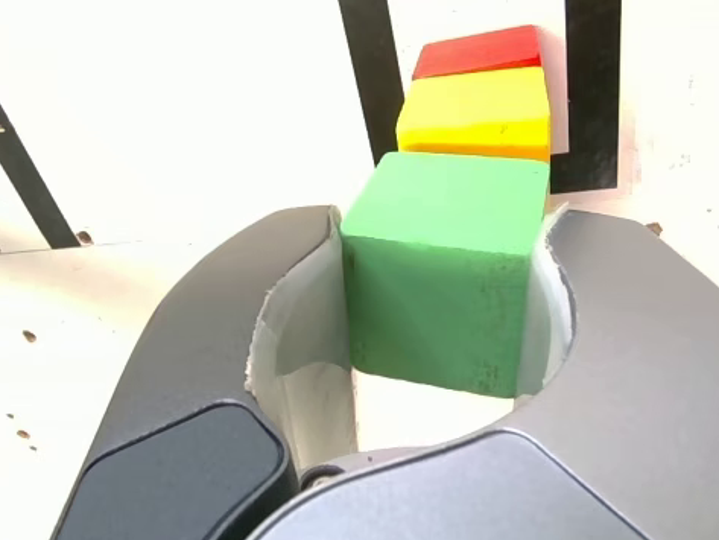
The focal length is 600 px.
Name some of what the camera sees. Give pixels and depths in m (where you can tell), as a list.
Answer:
- yellow cube (481, 113): 0.159 m
- green cube (449, 268)

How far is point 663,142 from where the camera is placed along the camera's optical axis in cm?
22.9

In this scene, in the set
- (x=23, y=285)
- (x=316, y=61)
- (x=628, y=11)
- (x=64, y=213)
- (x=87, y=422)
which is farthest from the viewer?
(x=87, y=422)

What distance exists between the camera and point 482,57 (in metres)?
0.193

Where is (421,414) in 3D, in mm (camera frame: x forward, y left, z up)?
(343, -36, -83)

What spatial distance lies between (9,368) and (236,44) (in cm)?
29.2

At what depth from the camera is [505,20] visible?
0.213 meters

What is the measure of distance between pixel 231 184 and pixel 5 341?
21.7 cm

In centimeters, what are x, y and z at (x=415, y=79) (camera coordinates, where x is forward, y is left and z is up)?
(18.8, -1.8, 6.0)

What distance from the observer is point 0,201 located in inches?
12.10

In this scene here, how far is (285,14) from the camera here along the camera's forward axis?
0.741 ft

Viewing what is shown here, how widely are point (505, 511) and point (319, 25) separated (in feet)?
0.683

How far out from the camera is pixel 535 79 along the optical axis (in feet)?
0.565

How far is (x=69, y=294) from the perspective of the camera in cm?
34.0

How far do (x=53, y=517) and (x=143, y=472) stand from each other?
1.774 feet

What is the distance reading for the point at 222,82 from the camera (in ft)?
0.808

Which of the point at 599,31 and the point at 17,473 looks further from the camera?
the point at 17,473

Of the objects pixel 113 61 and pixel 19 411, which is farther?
pixel 19 411
